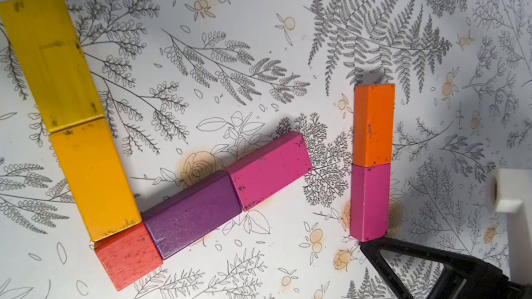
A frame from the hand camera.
Does the purple block at 181,218 stretch wider than 0.7 inches? True or false? true
Along the viewing direction, how far away is the purple block at 181,218? 7.3 inches
Looking at the magenta block at 276,163, how wide is it? 1.2 inches
Camera distance of the magenta block at 276,163? 8.1 inches
